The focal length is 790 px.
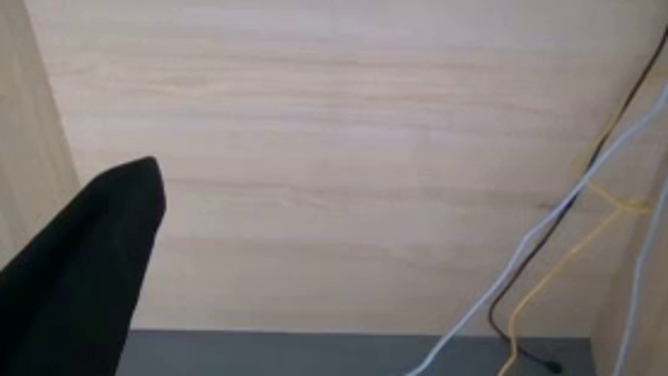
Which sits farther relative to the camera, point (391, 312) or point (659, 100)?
point (391, 312)

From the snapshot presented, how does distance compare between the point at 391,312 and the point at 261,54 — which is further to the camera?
the point at 391,312

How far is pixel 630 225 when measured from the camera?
3.571 ft

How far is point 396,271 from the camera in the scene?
3.918ft

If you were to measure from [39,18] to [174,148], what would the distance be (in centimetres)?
22.0

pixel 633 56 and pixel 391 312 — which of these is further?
pixel 391 312

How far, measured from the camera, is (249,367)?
1.27 meters

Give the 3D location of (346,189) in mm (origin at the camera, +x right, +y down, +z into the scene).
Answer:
(20, 4, 1085)

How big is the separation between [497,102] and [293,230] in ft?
1.15

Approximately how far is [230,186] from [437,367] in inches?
17.39

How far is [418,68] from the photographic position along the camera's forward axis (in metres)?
0.94

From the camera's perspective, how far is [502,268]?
117.7cm

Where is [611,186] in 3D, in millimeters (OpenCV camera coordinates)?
(366, -1, 1031)

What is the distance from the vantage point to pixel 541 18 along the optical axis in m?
0.88

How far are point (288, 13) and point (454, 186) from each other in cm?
32.9

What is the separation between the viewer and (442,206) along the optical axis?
1097 mm

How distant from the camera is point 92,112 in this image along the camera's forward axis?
1014mm

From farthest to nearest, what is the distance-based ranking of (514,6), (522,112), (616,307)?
(616,307)
(522,112)
(514,6)

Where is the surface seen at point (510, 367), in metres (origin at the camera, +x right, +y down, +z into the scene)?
(0.280, 0.285, 1.244)

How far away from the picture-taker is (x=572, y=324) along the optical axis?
1.26m

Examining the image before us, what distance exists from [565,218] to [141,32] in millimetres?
594

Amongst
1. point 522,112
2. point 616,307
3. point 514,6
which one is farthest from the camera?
point 616,307

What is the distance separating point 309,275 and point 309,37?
42.0 centimetres
